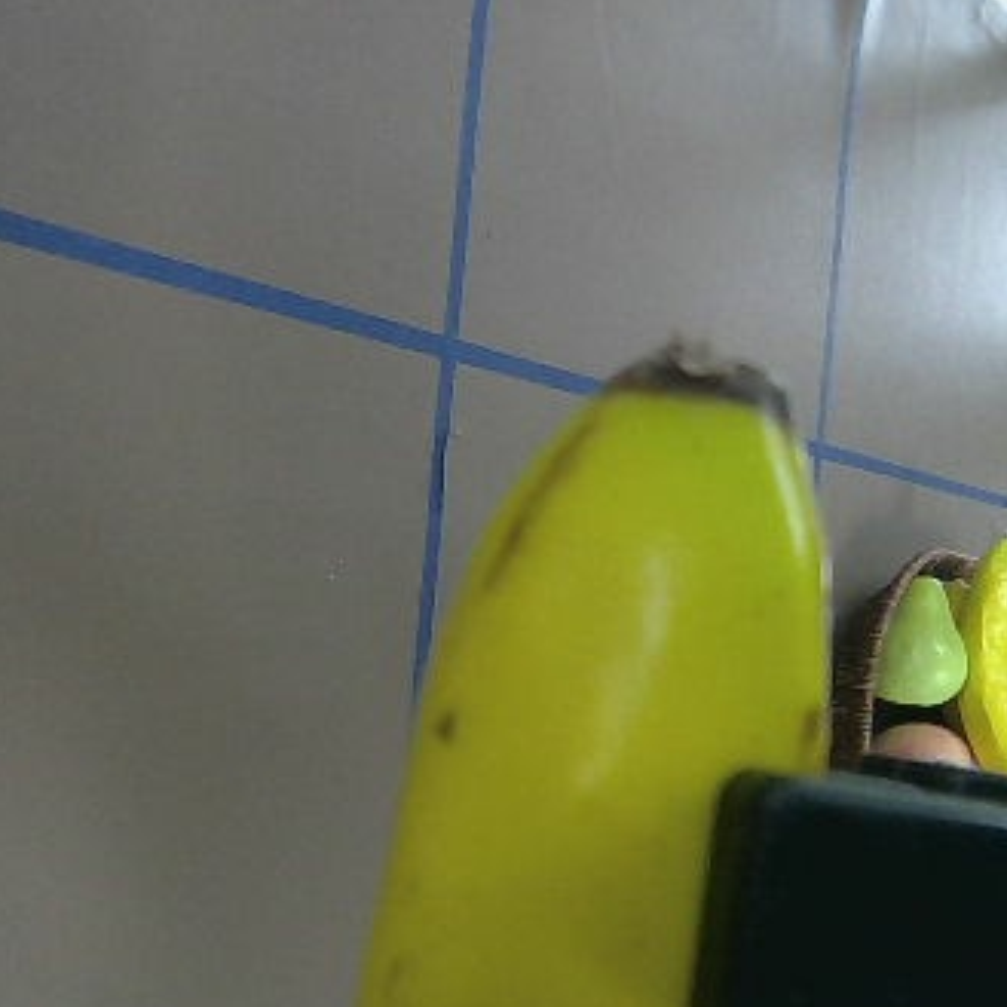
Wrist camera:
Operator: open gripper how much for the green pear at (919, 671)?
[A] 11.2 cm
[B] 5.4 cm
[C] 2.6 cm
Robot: B
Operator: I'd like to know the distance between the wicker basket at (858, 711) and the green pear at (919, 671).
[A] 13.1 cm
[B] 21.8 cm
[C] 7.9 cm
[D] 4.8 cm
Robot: D
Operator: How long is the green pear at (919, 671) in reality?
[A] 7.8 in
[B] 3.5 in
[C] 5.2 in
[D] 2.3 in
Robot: B
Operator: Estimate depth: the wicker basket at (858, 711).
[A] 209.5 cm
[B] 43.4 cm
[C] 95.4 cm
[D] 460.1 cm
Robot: C
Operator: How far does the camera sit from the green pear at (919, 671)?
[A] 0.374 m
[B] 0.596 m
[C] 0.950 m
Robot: C
